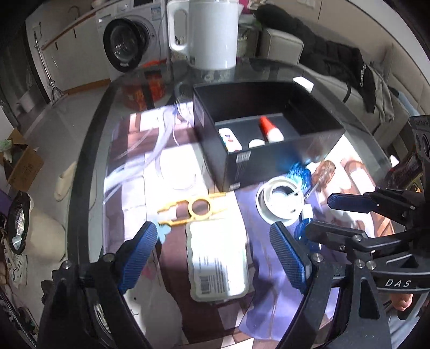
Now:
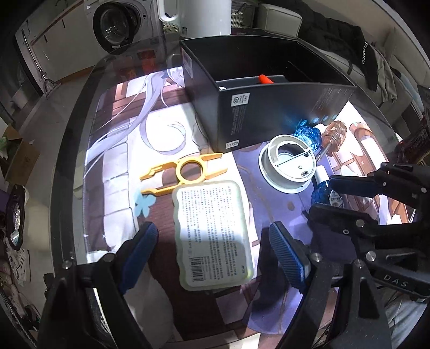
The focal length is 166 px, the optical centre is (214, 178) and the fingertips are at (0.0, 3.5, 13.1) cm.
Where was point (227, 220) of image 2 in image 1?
[229, 247]
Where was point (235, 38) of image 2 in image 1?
[240, 85]
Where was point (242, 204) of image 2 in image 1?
[241, 236]
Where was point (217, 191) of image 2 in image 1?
[221, 225]
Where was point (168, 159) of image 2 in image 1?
[181, 195]
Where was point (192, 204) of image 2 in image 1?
[202, 235]
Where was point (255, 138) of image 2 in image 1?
[254, 180]
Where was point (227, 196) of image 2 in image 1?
[230, 228]
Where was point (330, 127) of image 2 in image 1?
[320, 166]
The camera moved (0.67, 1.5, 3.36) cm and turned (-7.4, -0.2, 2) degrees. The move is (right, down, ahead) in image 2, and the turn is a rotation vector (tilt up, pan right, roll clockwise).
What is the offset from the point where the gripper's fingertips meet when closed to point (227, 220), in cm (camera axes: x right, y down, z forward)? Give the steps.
Same point in image 1: (229, 247)
Lens distortion: small
Corrected for the turn = (229, 247) rotated by (7.4, 0.2, -2) degrees = (231, 222)
Parallax in x = 231 − 227 = 4 px, too small to triangulate
Estimated depth ≈ 11.1 cm
Right of the camera = (x − centre x) × depth ÷ focal length = (227 − 214) × 11.1 ÷ 166 = 0.9 cm
Down from the camera = (y − centre y) × depth ÷ focal length = (220 − 178) × 11.1 ÷ 166 = 2.8 cm
Offset = (right, down, depth) − fingertips = (0.9, 2.8, 11.1) − (0.0, 3.5, 13.1) = (0.9, -0.7, -2.0) cm
Between the fingers? maybe
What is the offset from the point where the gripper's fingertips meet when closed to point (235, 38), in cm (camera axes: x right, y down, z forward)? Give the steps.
Same point in image 1: (240, 85)
Lens distortion: too large to triangulate
Estimated depth ≈ 14.1 cm
Right of the camera ≈ 2.6 cm
Down from the camera ≈ -16.6 cm
Offset = (right, down, depth) − fingertips = (2.6, -16.6, 14.1) − (0.0, 3.5, 13.1) = (2.6, -20.1, 1.0) cm
Between the fingers? no
